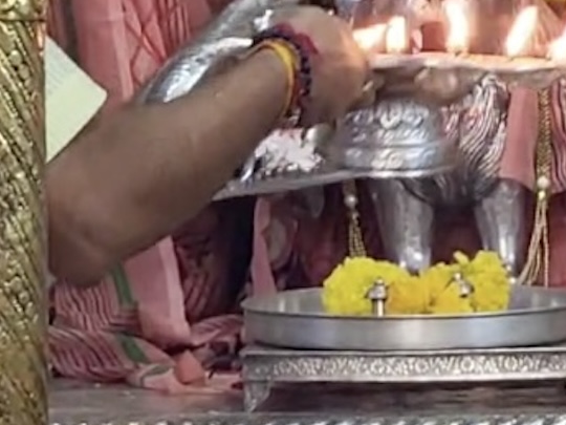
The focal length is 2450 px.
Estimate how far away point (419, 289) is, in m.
3.070
